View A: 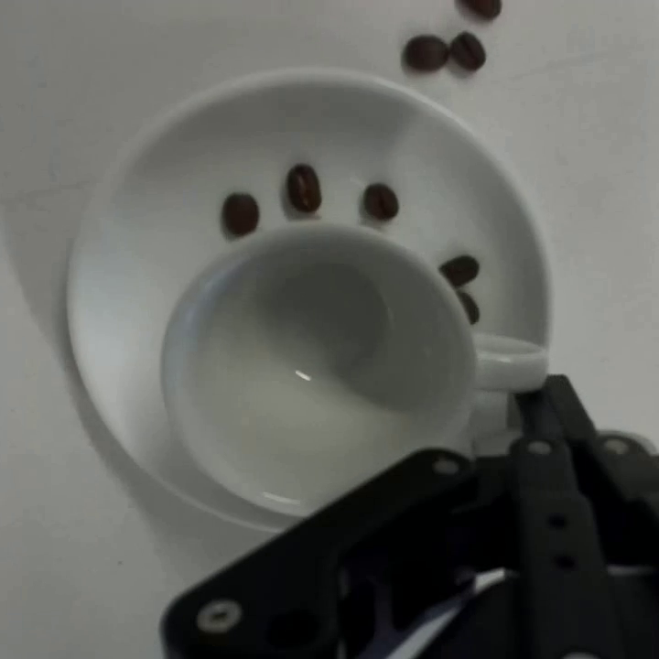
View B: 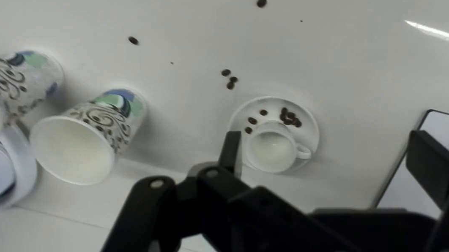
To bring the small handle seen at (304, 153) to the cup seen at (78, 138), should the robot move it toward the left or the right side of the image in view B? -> left
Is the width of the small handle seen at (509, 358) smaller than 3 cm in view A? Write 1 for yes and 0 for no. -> 1
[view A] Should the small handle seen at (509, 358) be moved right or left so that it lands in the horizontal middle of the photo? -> left
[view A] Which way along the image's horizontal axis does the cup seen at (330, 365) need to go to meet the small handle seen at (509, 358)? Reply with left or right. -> right
